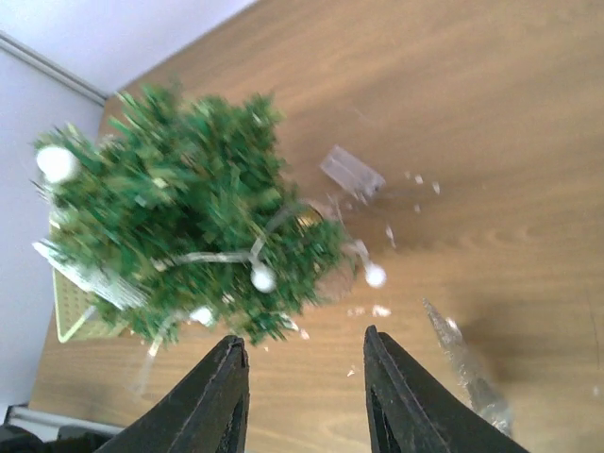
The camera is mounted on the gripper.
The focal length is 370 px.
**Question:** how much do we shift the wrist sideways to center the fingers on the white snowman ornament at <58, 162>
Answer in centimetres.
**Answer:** 11.7 left

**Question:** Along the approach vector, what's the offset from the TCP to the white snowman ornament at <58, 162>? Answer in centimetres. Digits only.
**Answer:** 9.8

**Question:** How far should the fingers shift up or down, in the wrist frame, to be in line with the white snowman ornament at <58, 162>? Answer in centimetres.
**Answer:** 2.3 up

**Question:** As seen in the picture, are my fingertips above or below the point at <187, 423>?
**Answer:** above

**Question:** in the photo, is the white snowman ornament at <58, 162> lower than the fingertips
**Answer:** no

